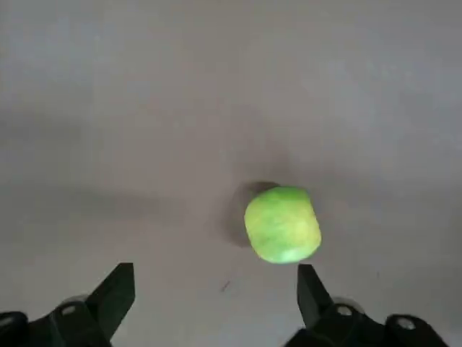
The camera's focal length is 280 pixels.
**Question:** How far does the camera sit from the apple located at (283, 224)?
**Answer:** 26.9 cm

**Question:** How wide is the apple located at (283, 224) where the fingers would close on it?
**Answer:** 7.1 cm

